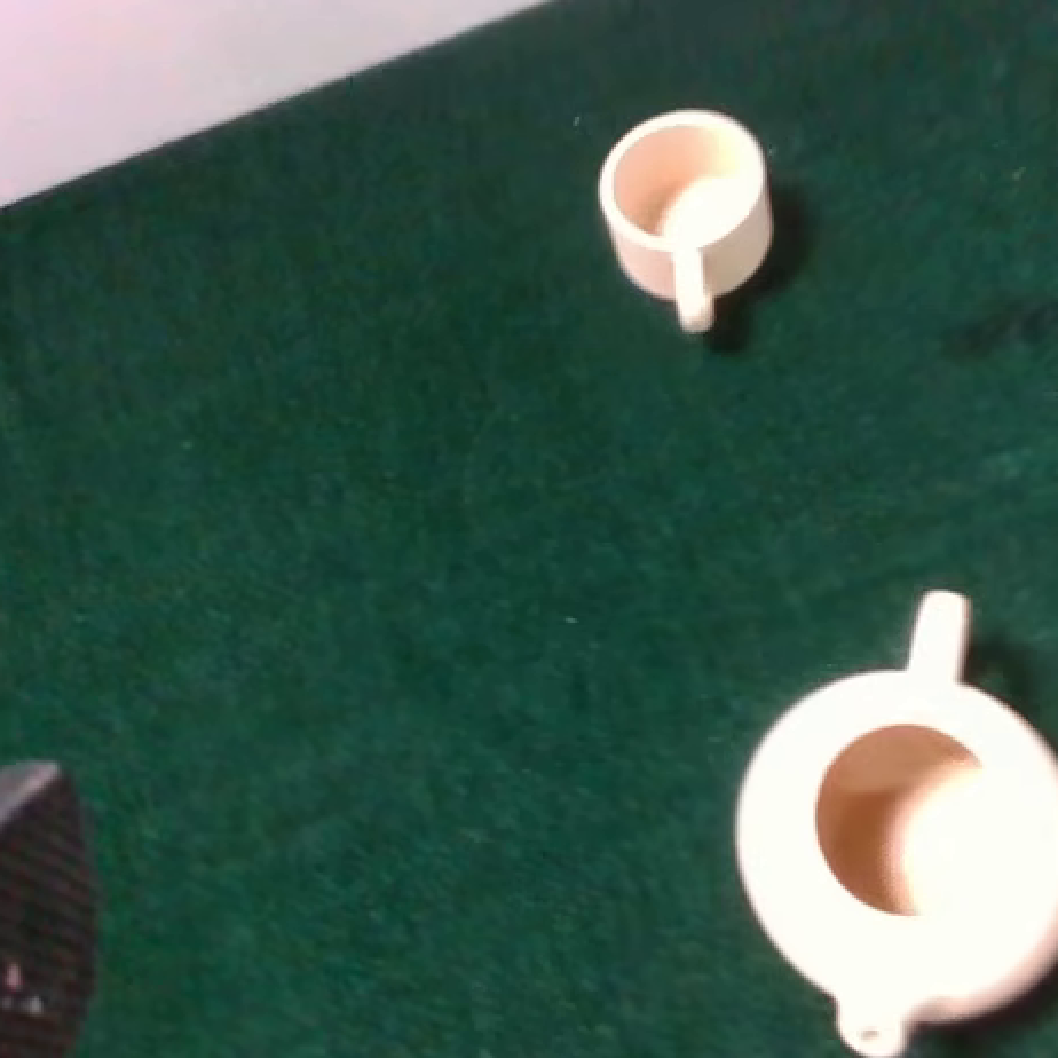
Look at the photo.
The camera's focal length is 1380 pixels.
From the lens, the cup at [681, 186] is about 45.5 cm away.
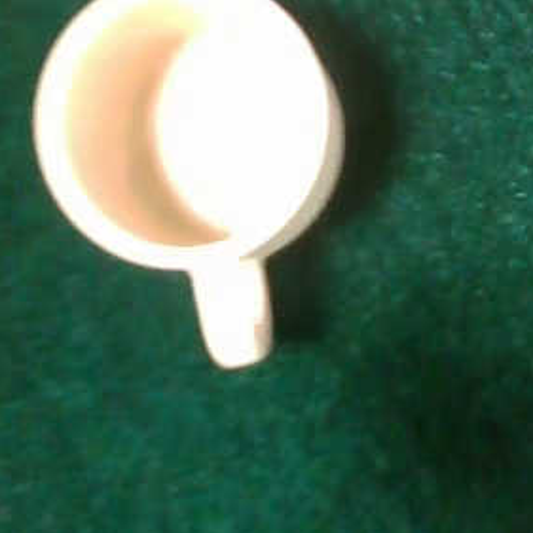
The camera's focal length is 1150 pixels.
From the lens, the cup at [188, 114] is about 19.3 cm away.
